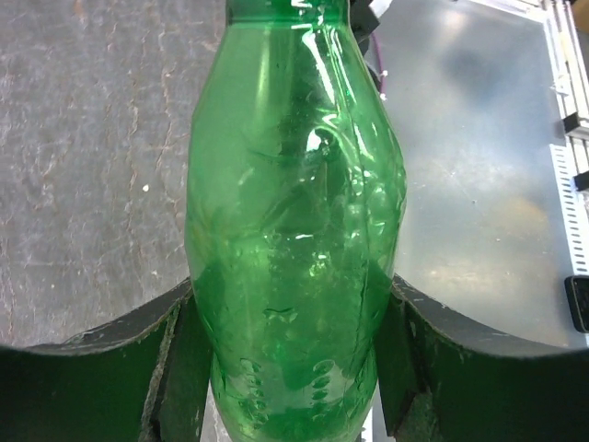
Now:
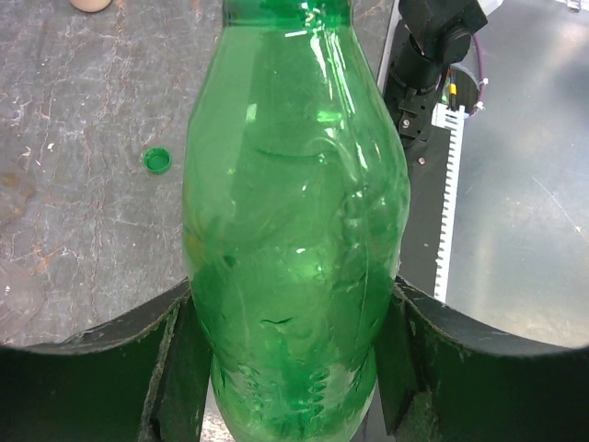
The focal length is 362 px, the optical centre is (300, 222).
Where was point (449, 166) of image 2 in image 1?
hidden
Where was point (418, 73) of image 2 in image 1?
hidden
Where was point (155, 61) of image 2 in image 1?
[40, 78]
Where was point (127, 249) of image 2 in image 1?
[45, 291]
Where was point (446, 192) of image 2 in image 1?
hidden
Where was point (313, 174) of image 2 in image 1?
moved
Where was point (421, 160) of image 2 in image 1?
hidden
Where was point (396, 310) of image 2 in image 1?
on the gripper
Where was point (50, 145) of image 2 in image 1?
out of view
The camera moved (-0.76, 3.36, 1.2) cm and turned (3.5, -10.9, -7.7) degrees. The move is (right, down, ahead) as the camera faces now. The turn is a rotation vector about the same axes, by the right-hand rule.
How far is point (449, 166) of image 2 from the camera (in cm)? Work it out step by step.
In image 1: hidden, so can't triangulate
Depth ≈ 46.6 cm
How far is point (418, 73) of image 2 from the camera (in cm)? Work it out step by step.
In image 1: hidden, so can't triangulate
Depth ≈ 45.2 cm
